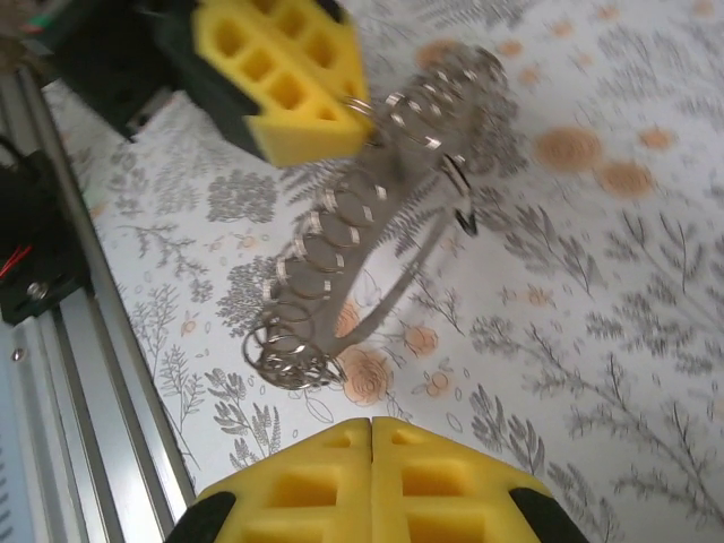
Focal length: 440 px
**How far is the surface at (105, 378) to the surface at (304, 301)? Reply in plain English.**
Just about 219mm.

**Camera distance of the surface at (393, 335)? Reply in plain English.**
It's 261mm away.

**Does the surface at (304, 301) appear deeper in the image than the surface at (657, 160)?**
no

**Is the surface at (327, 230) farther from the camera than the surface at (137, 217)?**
no

